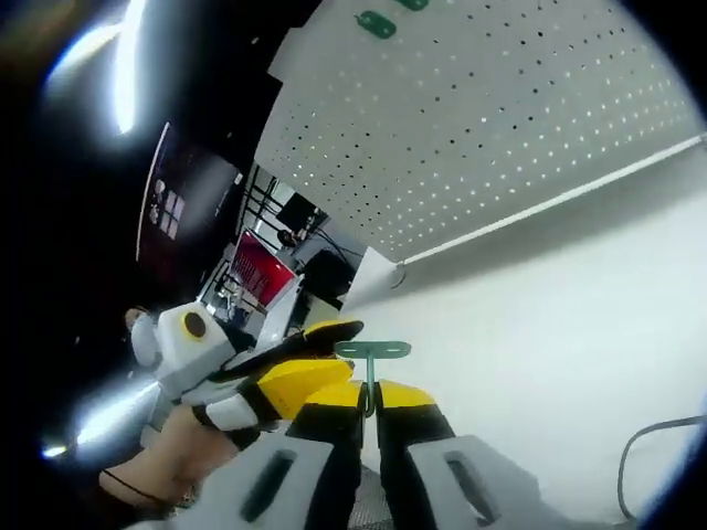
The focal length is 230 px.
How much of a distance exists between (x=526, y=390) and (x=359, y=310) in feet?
1.348

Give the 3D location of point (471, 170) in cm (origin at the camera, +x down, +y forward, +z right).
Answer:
(-13.1, 26.3, 13.5)

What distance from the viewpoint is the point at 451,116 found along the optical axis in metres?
0.212

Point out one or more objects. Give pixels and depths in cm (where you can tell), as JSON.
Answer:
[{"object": "red screen", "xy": [260, 276], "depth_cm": 77.9}, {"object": "grey cable", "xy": [622, 467]}, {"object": "white pegboard mounting plate", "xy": [497, 122], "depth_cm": 19.3}, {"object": "small green hook", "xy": [370, 359]}]

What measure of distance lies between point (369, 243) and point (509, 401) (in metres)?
0.377

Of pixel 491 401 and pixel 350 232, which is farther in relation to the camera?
pixel 350 232

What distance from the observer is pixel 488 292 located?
27.4 centimetres

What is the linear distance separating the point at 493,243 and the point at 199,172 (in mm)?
716

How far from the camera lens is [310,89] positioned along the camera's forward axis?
230mm

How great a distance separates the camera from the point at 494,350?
8.69 inches

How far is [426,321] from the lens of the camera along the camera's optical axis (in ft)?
1.113

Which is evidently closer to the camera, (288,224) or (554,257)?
(554,257)

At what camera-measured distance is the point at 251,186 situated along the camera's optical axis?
490.5cm

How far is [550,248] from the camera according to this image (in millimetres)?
219

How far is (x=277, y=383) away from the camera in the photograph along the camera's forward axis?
0.116 m

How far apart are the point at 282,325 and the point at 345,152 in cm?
49.9

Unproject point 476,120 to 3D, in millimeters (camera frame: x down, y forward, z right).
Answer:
(-171, 204, 124)

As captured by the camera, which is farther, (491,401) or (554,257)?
(554,257)
